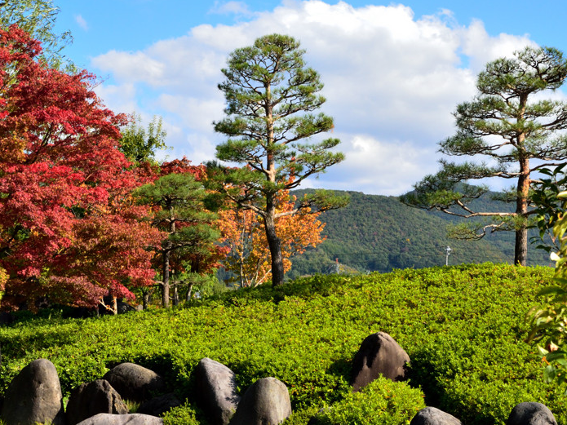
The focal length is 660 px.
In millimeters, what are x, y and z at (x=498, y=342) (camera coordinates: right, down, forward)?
(3390, 2042, 10284)

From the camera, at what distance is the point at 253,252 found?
30444 millimetres

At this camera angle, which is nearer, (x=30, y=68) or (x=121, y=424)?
(x=121, y=424)

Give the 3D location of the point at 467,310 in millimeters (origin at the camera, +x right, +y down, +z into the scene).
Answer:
(3522, 1879, 12562)

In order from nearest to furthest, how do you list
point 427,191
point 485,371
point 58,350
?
point 485,371 → point 58,350 → point 427,191

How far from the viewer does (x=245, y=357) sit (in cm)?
1070

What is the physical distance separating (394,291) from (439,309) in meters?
1.59

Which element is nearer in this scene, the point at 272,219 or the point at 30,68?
the point at 30,68

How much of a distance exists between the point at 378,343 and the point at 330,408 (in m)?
1.74

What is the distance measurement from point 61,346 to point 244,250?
18.5 m

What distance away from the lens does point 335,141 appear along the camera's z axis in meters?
18.5

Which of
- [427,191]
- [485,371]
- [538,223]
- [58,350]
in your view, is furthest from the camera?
[427,191]

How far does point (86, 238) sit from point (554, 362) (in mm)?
11370

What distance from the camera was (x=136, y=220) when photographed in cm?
1459

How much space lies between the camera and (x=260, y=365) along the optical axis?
10231 mm

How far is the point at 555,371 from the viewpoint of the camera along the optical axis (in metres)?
2.74

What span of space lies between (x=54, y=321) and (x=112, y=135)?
299 inches

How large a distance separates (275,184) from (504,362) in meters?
9.40

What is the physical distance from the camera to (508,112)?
1774cm

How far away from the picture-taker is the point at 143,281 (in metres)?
14.1

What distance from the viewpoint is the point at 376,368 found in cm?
948

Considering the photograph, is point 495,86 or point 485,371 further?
point 495,86

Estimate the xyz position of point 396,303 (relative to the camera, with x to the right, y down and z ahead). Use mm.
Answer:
(2345, 1887, 13663)
